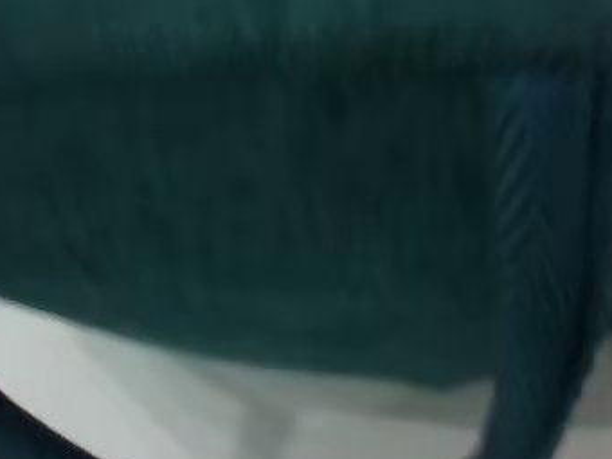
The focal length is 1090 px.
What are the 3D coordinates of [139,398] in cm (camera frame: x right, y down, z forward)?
(-4.8, 4.8, 31.4)

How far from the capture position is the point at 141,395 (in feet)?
1.033

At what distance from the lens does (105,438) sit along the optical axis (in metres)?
0.310

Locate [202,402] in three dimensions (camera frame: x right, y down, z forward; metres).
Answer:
(-0.029, 0.049, 0.310)

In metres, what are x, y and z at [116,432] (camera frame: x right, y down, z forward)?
(-0.054, 0.057, 0.310)

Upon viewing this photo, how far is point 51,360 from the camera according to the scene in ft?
1.080

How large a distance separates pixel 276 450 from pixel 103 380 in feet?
0.192

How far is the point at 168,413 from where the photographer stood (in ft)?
1.017

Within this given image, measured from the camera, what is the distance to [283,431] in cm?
29.9

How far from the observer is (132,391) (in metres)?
0.316

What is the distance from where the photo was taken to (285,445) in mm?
296

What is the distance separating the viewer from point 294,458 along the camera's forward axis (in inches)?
11.58

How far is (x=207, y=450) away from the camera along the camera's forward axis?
30.1cm
